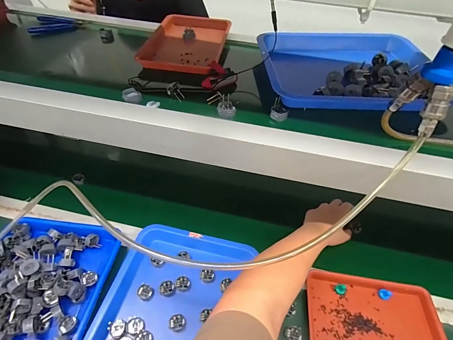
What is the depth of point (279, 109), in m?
0.38
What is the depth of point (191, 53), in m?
0.54
